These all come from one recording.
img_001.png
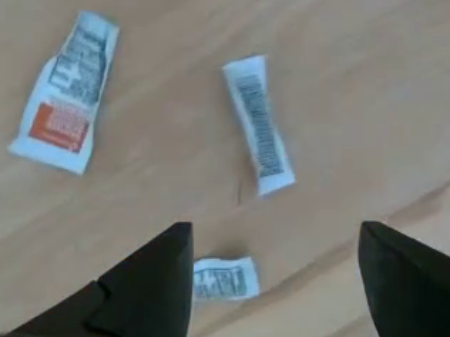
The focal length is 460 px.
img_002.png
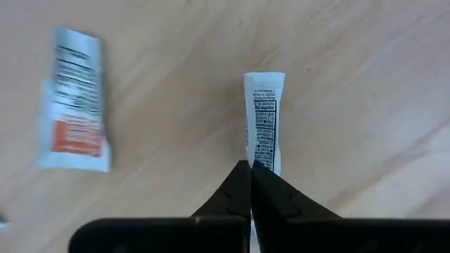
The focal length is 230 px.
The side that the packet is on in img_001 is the left.
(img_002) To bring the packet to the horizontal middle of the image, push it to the right.
